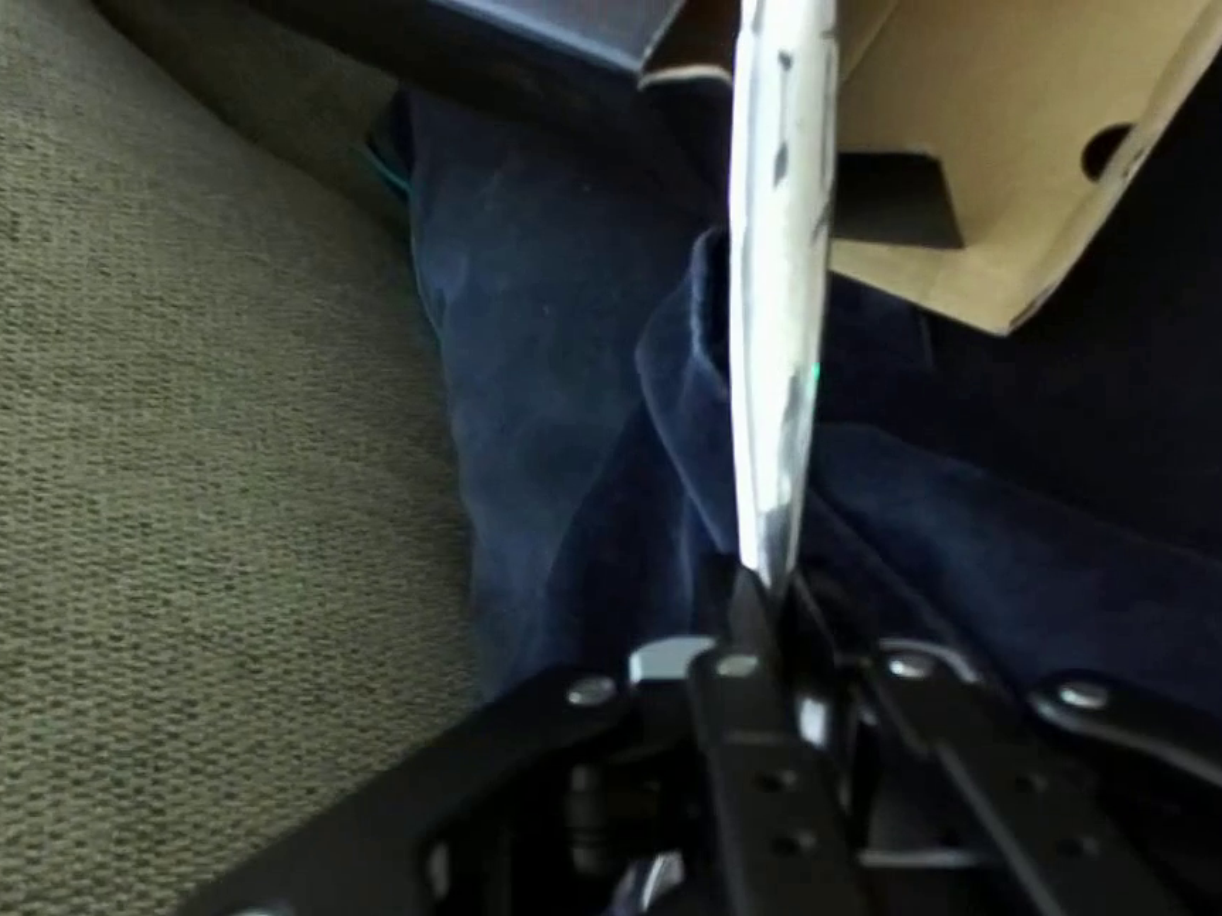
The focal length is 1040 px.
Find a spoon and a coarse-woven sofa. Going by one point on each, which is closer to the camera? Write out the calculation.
Spoon: pixel (782, 269), depth ≈ 15.0 cm
Coarse-woven sofa: pixel (54, 497), depth ≈ 23.4 cm
Depths: 15.0 < 23.4
Answer: spoon
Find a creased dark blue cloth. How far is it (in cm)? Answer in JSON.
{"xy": [562, 356], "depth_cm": 26.8}
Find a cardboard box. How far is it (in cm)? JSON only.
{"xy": [1058, 85], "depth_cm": 21.5}
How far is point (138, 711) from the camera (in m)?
0.215
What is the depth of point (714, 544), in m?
0.199
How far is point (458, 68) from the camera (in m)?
0.243
